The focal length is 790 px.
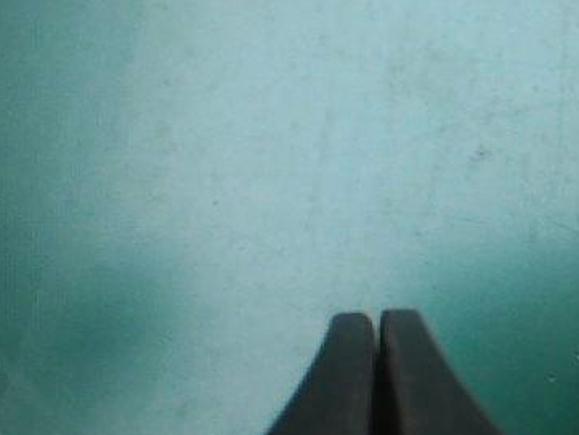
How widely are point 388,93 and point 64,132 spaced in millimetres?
103

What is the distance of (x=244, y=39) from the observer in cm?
25.1

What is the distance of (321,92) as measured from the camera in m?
0.258

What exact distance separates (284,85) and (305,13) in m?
0.026

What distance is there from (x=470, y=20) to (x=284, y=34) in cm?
7.1

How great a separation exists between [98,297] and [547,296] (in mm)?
153

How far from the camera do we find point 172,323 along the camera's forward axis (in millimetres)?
239

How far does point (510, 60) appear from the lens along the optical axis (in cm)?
28.1

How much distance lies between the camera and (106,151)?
23.6cm

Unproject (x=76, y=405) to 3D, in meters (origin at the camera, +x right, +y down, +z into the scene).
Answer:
(-0.058, 0.051, 0.230)

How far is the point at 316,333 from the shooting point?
0.253 meters

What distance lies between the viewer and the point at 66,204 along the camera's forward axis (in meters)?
0.233

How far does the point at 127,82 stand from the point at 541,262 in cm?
15.5

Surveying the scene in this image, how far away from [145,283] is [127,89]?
0.057 meters

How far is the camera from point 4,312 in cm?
22.6

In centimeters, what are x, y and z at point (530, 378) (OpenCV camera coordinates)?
(8.4, 5.6, 27.5)

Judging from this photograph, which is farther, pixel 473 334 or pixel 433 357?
pixel 473 334

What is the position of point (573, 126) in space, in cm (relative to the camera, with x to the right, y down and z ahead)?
(10.6, -3.4, 28.8)

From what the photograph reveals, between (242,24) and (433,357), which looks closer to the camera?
(433,357)

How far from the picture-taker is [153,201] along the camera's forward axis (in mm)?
239

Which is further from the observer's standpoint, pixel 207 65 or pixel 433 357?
pixel 207 65
